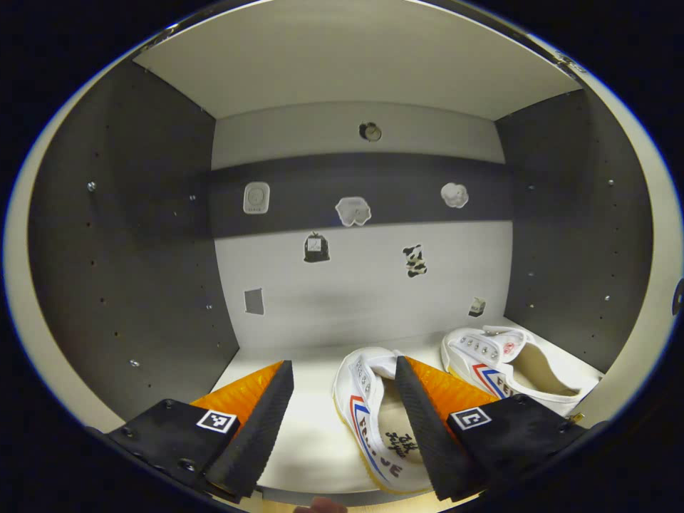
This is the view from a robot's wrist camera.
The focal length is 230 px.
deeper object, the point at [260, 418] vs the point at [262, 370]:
the point at [262, 370]
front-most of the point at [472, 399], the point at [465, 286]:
the point at [472, 399]
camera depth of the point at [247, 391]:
9.4 centimeters
